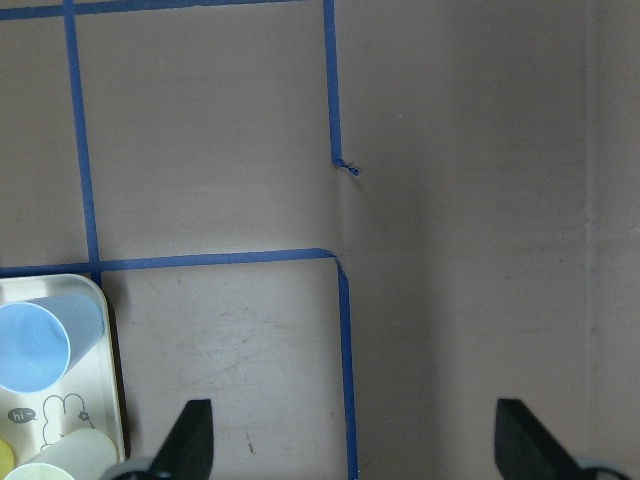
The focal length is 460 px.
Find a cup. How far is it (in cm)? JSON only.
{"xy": [47, 332], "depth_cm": 44.7}
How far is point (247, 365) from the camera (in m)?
0.460
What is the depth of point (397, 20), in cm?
42.7
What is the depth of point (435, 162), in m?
0.440
